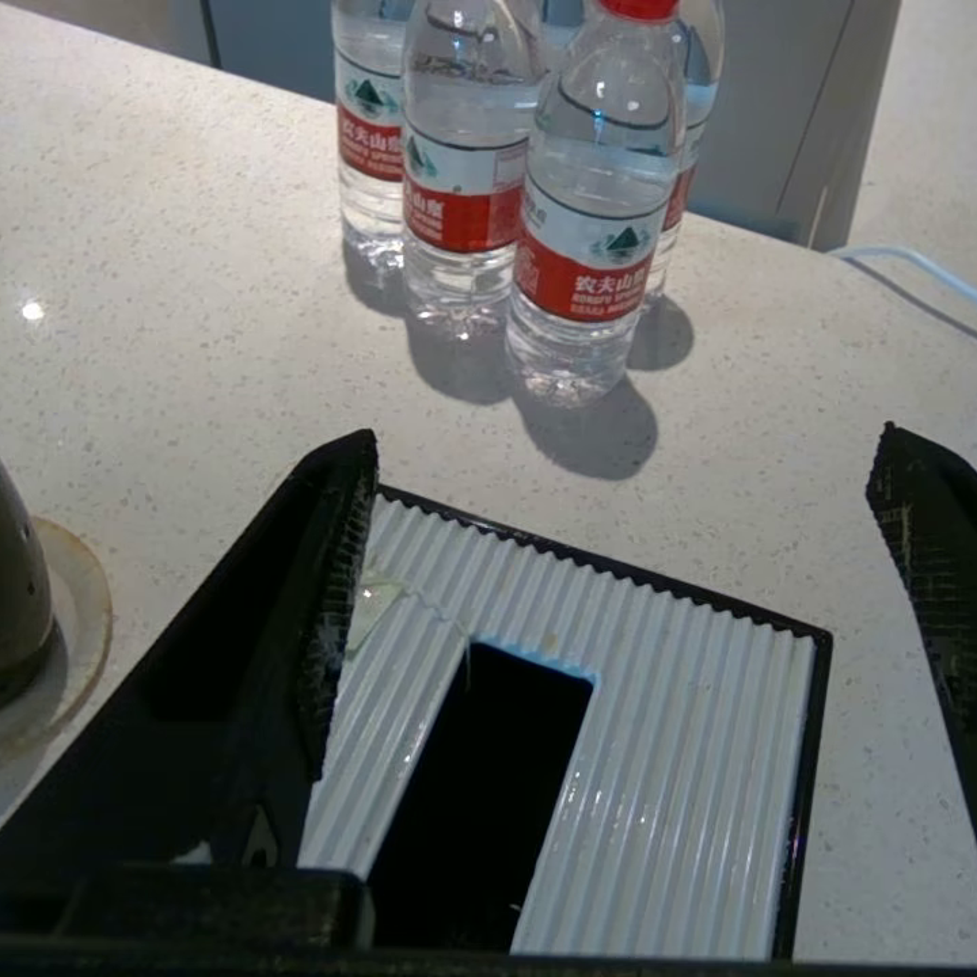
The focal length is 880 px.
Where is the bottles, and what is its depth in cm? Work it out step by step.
Location: (585, 205)
Endpoints: (524, 189), (666, 210)
Apparent size = √((666 - 524)² + (210 - 189)²) = 144 px
Physical size ≈ 5.9 cm
Distance = focal length · physical size / apparent size = 880 · 5.9 / 144 = 36.1 cm
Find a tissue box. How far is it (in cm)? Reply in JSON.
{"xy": [571, 760], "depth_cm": 18.3}
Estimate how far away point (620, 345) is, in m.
0.414
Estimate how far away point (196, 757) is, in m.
0.072
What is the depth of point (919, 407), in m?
0.466
